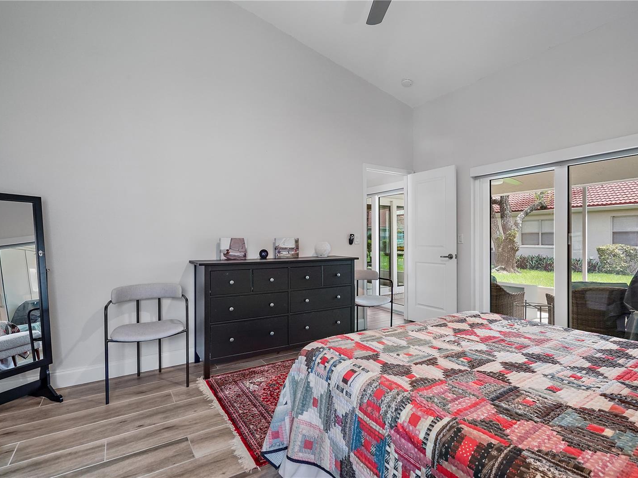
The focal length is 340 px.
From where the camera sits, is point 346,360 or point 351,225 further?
point 351,225

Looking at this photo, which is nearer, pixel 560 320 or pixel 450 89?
pixel 560 320

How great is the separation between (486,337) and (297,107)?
10.5 ft

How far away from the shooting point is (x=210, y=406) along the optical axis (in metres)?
2.40

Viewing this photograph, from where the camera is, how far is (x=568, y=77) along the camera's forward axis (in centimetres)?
311

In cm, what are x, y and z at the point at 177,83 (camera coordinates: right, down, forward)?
(-133, -147, 324)

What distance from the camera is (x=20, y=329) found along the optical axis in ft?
8.16

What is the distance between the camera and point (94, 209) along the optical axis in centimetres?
291

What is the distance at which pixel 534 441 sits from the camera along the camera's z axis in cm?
85

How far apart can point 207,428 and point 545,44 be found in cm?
437

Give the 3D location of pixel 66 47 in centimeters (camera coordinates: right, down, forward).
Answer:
(-203, -155, 281)

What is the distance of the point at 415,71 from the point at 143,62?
2.91 meters

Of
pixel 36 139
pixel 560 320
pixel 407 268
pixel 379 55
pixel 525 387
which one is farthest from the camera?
pixel 407 268

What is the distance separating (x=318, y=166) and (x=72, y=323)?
9.26 feet

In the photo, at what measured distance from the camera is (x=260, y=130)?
367 cm

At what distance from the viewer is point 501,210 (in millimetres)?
3850

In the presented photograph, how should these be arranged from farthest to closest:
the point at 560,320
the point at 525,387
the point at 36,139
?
the point at 560,320, the point at 36,139, the point at 525,387

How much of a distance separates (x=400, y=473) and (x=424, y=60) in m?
3.99

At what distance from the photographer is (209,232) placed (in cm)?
339

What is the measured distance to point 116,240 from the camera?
9.82 feet

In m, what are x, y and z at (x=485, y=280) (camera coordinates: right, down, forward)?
(2.02, 0.50, 3.98)

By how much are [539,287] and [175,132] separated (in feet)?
13.1
